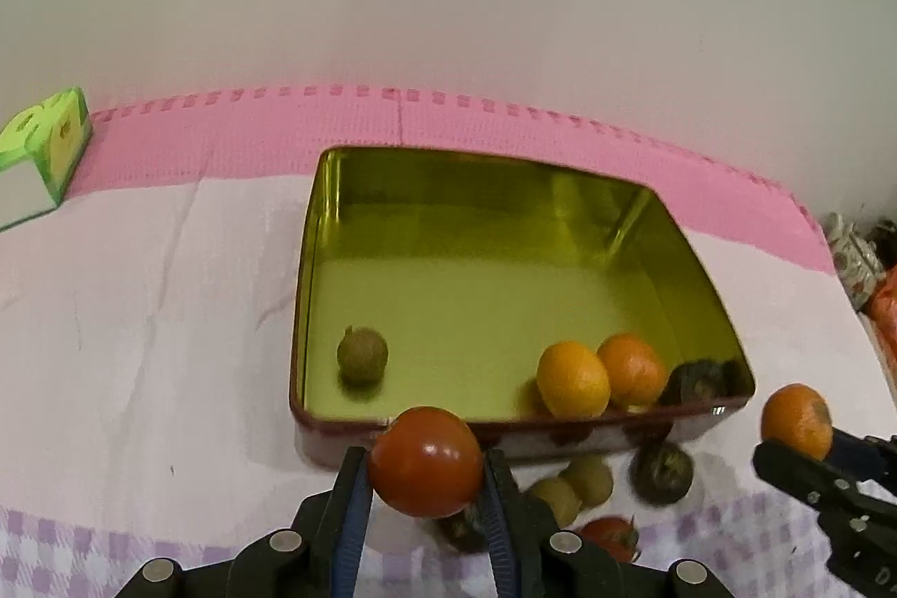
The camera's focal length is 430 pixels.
If the image were flipped left-to-right, on which side of the round glossy red tomato-like fruit at (426, 463) would the blemished orange at (573, 381) be, left or right? Left
If the round glossy red tomato-like fruit at (426, 463) stays put and the blemished orange at (573, 381) is nudged so they separate, which way is the blemished orange at (573, 381) nudged, right or left, as the camera sees it? Right
